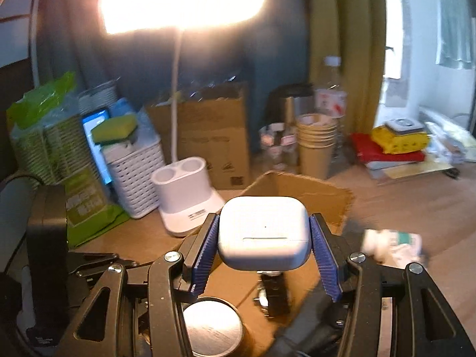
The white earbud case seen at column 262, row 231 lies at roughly 10.4 centimetres from the camera.
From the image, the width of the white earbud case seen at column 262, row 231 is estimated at 5.0 centimetres.
